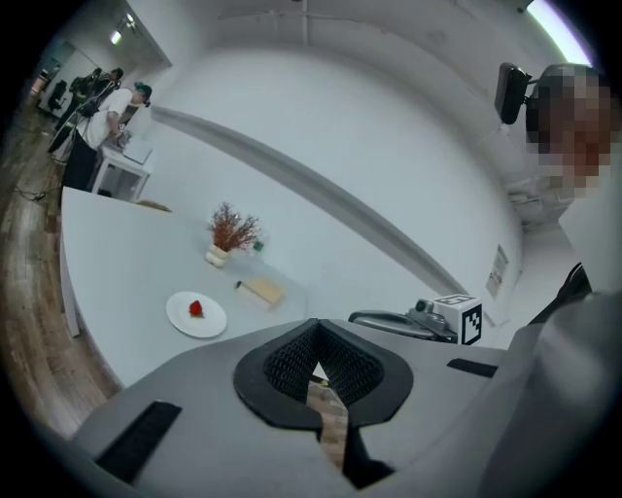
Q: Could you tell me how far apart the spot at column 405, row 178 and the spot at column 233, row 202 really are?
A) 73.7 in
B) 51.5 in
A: B
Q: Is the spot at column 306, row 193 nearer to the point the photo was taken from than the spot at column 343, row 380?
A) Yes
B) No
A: B
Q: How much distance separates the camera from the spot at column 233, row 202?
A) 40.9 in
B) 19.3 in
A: A
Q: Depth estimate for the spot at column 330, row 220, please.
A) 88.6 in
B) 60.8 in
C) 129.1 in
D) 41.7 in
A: D
